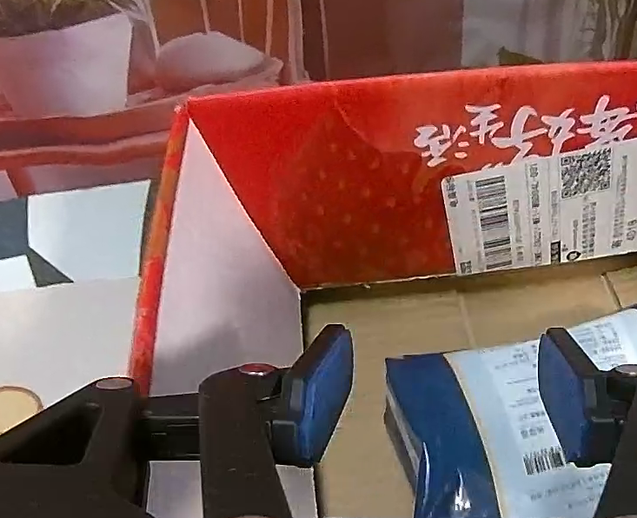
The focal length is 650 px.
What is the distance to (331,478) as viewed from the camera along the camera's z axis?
26.6 cm

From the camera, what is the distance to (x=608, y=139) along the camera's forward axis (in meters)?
0.256

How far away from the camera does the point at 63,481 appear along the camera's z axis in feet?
0.239

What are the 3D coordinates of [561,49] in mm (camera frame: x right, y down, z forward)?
(201, -174, 496)

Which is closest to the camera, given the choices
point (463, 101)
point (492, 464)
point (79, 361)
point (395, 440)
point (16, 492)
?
point (16, 492)

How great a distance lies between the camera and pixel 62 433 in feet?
0.301

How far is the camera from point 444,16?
47.4cm

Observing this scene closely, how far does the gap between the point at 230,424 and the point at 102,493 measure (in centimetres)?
2.4

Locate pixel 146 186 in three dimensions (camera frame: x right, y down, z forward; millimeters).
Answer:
(-116, -46, 425)

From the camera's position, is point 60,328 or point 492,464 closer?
point 492,464

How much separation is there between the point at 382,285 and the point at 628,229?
12.6cm

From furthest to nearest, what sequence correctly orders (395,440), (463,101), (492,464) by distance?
1. (395,440)
2. (463,101)
3. (492,464)

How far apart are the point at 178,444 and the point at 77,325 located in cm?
26.7

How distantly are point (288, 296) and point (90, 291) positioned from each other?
0.131 meters

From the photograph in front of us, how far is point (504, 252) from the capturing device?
0.301m

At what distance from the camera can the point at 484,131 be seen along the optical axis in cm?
25.4

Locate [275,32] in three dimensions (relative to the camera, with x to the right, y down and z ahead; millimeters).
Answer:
(-37, -173, 482)

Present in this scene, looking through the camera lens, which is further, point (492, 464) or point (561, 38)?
point (561, 38)

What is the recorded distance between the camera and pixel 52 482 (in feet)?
0.237

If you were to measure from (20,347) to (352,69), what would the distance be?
335 mm

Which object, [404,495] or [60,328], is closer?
[404,495]

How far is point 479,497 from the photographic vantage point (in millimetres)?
210
